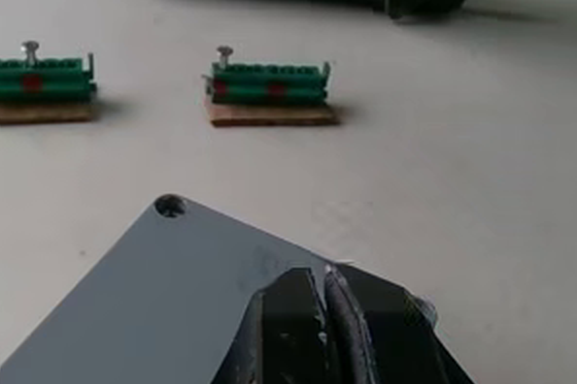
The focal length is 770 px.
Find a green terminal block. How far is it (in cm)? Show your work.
Pixel: (280, 86)
Edges: (206, 84), (327, 84)
Apparent size = 327 - 206 = 121 px
True size ≈ 4.7 cm
Distance = focal length × true size / apparent size = 770 × 4.7 / 121 = 29.9 cm
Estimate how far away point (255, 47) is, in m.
0.342
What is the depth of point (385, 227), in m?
0.266
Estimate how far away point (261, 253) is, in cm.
17.5
